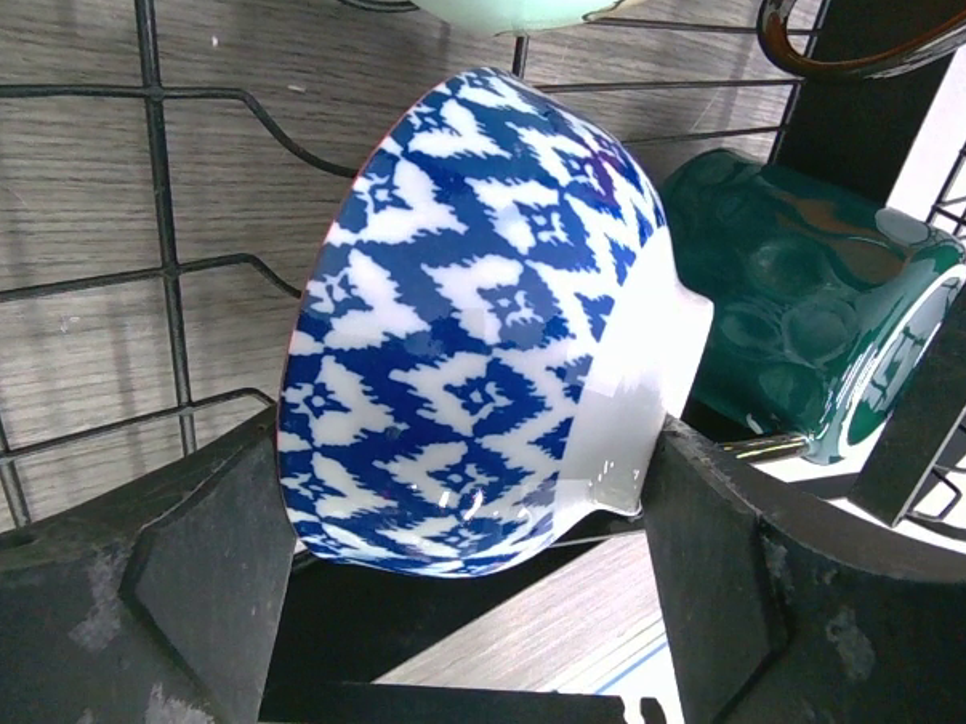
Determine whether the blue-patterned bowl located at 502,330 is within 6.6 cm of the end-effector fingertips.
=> yes
